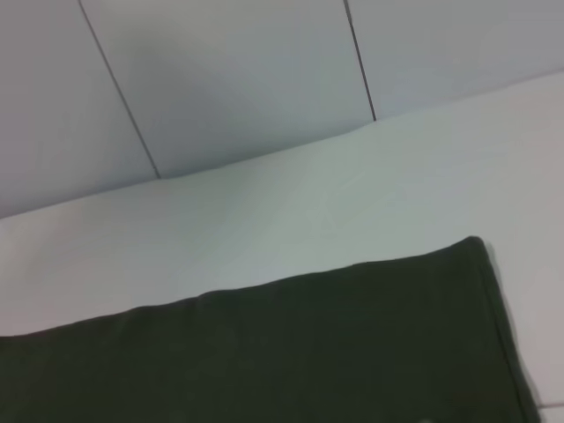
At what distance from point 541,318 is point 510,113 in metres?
0.43

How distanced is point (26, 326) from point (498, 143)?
589mm

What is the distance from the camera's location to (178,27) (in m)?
0.83

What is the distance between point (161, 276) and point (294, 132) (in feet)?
1.21

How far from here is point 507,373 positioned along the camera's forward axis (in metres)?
0.33

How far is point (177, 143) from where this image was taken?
0.92m

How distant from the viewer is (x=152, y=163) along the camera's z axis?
3.111ft

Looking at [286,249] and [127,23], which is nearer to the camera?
[286,249]

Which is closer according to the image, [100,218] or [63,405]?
[63,405]

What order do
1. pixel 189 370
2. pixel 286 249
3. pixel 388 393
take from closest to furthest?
pixel 388 393, pixel 189 370, pixel 286 249

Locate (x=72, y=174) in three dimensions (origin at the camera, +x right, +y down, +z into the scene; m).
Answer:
(-0.395, -0.073, 0.993)

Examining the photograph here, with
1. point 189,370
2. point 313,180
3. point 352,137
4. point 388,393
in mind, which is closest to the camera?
point 388,393

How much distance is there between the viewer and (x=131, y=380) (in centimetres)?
45.1

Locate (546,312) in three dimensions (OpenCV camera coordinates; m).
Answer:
(0.180, 0.068, 0.373)

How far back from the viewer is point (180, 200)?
0.83 m

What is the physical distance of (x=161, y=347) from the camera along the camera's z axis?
480mm

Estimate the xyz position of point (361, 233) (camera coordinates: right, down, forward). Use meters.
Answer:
(0.078, 0.021, 0.555)

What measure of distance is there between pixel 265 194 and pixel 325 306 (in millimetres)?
309

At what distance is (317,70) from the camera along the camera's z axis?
0.82 m

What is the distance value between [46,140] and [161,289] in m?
0.53

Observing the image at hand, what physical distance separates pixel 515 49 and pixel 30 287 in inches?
29.36

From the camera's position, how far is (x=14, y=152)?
39.21 inches

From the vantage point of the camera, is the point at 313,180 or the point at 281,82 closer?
the point at 313,180
